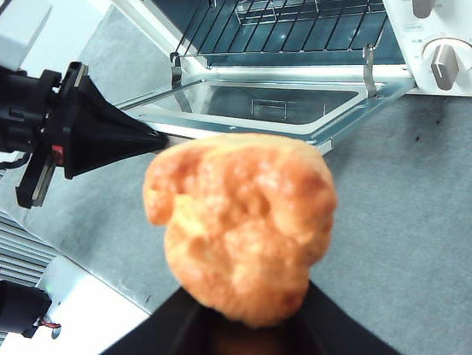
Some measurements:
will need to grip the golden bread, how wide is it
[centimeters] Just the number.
4
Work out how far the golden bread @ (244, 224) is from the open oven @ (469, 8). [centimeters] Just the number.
24
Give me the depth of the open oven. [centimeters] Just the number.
24
